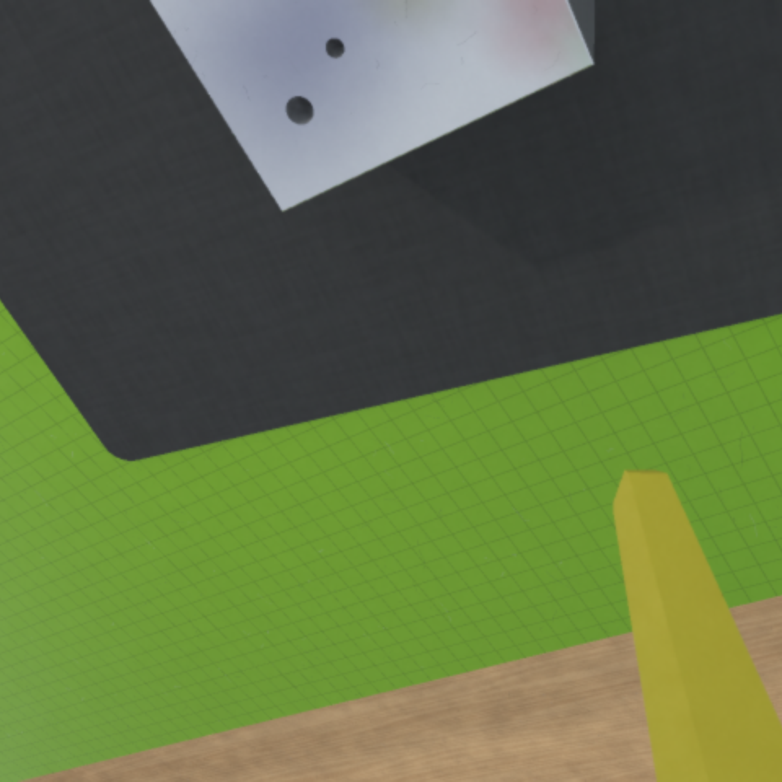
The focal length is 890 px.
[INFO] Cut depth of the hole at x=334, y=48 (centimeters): 1 cm
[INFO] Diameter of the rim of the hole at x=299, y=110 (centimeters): 1 cm
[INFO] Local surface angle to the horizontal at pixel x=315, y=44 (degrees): 0 degrees
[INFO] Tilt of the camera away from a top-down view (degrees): 38 degrees
